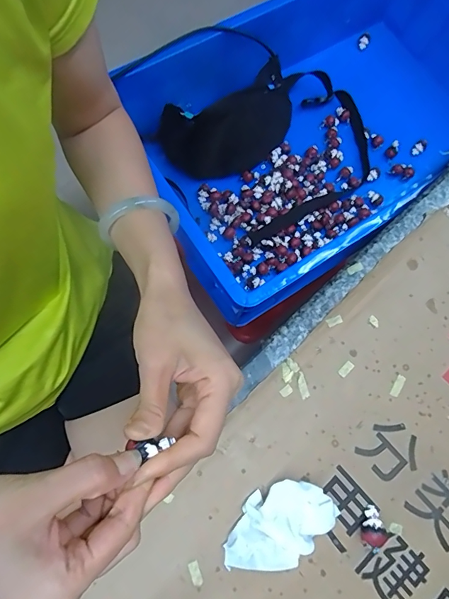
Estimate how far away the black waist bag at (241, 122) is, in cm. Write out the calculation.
Endpoints: (169, 42), (334, 201)
Physical size ≈ 36.5 cm
Size in the image = sqrt((334 - 169)^2 + (201 - 42)^2) = 229 px
Focal length ≈ 420 px
Depth = focal length * physical size / size in the image = 420 * 36.5 / 229 = 66.9 cm
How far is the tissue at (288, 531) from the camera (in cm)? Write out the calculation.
Endpoints: (234, 526), (335, 525)
Physical size ≈ 8.0 cm
Size in the image = sqrt((335 - 234)^2 + (526 - 525)^2) = 101 px
Depth = focal length * physical size / size in the image = 420 * 8.0 / 101 = 33.3 cm
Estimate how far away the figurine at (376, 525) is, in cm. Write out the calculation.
Endpoints: (364, 508), (383, 545)
Physical size ≈ 3.4 cm
Size in the image = sqrt((383 - 364)^2 + (545 - 508)^2) = 42 px
Depth = focal length * physical size / size in the image = 420 * 3.4 / 42 = 34.0 cm
